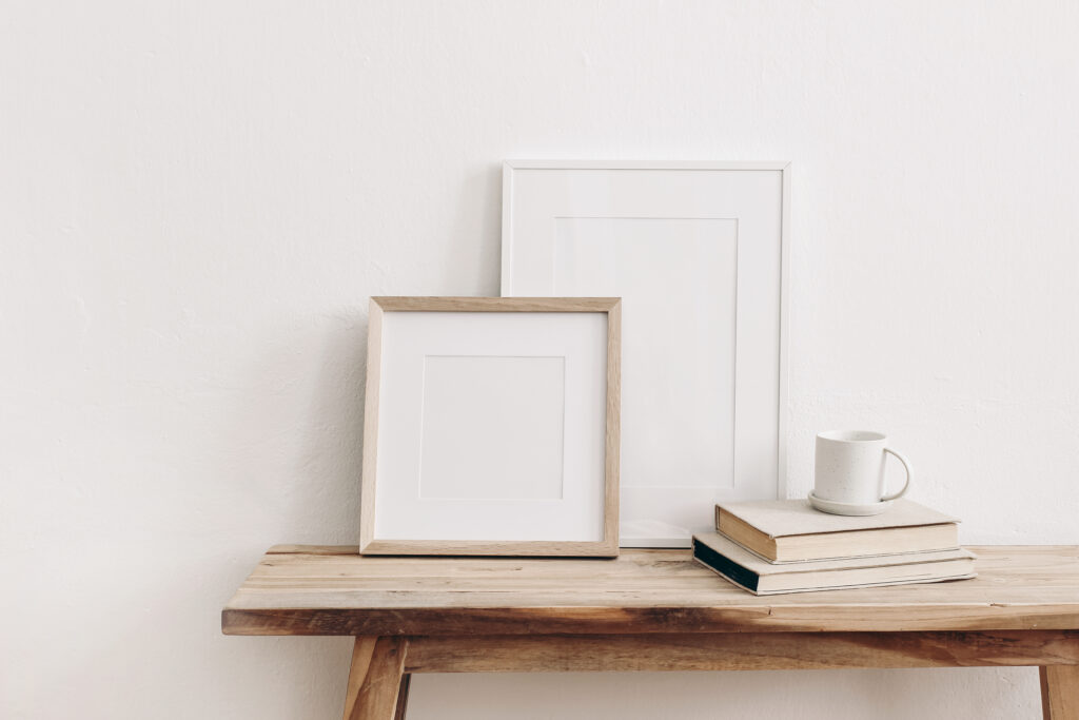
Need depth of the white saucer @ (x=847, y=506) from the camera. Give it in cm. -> 91.6
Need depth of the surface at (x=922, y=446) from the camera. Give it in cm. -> 105.9
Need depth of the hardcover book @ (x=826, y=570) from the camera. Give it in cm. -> 87.0
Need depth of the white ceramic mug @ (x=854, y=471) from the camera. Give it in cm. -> 92.2
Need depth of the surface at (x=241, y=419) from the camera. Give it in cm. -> 103.7
